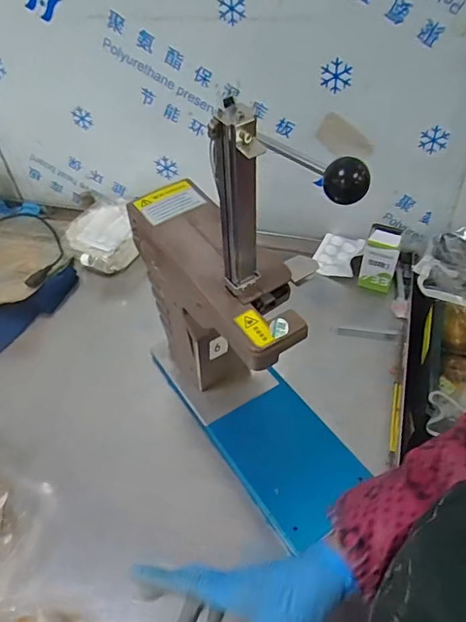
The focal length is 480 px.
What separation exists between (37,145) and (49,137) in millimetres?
47

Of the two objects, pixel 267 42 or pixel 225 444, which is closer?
pixel 225 444

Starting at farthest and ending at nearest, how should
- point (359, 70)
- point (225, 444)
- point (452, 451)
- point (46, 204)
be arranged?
point (46, 204) > point (359, 70) > point (225, 444) > point (452, 451)

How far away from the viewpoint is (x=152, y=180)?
1.054 m

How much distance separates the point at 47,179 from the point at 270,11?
0.652 m

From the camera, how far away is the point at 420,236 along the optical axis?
0.921m

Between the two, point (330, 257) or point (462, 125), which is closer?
point (462, 125)

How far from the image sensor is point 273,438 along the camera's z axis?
71.9 centimetres

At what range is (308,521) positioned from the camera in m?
0.632

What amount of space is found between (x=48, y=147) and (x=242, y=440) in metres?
0.783

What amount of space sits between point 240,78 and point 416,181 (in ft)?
1.289

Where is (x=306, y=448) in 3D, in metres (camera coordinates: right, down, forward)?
(0.110, 0.206, 0.716)

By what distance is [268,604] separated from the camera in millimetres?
396

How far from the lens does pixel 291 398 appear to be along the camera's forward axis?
0.747 meters

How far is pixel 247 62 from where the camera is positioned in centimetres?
87.3

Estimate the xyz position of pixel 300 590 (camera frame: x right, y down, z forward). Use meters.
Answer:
(0.056, 0.233, 0.400)

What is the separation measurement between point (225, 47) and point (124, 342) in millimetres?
598

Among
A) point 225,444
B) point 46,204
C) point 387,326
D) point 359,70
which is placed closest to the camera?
point 225,444

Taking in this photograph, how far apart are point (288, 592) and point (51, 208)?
1033 millimetres

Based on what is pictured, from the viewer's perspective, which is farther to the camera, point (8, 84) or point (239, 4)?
point (8, 84)

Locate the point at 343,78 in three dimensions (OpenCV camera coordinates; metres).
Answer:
(0.181, -0.380, 0.782)

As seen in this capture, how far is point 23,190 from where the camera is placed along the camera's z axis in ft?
3.857

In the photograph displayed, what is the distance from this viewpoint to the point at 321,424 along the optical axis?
0.730 metres
